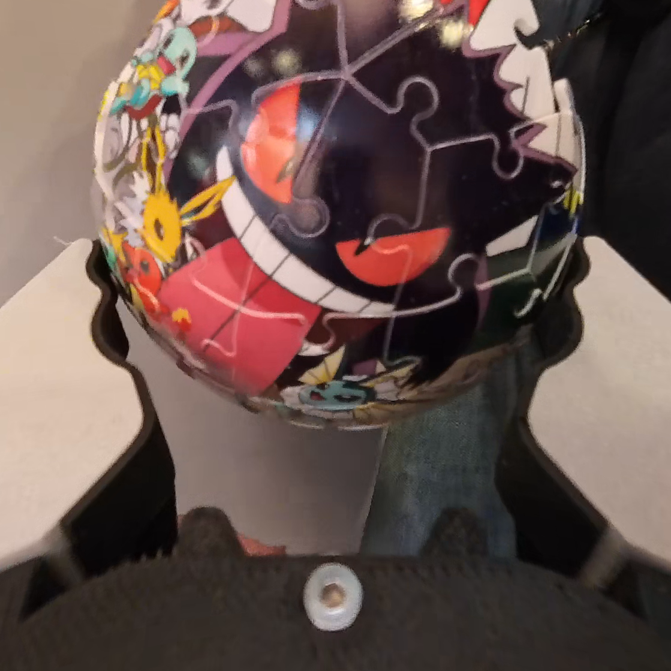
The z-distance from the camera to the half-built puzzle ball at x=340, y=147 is 6.9 centimeters.
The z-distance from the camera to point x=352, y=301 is 8.0 centimeters.
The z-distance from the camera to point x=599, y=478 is 6.7 centimeters.
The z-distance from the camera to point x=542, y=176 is 7.8 centimeters.
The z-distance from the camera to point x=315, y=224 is 7.3 centimeters.
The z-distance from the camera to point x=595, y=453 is 7.0 centimeters.
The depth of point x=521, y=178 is 7.6 centimeters.
